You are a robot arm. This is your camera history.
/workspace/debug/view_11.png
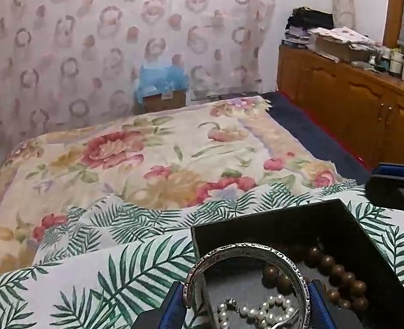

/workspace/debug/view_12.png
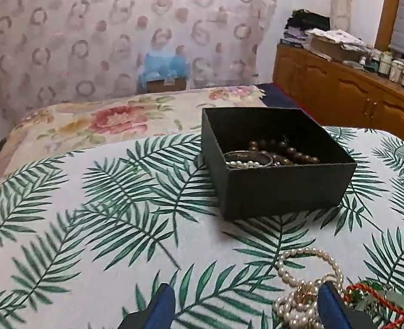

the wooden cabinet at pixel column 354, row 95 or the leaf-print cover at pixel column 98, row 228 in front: leaf-print cover
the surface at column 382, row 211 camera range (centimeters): 24.4
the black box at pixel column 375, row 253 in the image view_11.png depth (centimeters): 15.3
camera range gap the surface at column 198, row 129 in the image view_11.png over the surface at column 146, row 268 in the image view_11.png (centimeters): 90.7
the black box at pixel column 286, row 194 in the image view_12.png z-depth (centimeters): 22.3
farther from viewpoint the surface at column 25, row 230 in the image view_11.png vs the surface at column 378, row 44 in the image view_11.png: surface at column 378, row 44 in the image view_11.png
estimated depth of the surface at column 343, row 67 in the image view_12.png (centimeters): 147.4
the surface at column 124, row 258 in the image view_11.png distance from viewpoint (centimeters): 23.1
